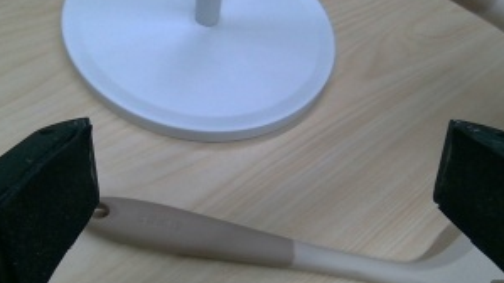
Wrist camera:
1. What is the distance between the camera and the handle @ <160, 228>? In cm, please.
19.2
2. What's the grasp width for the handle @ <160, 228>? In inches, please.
0.8
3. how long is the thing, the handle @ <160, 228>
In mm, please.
106
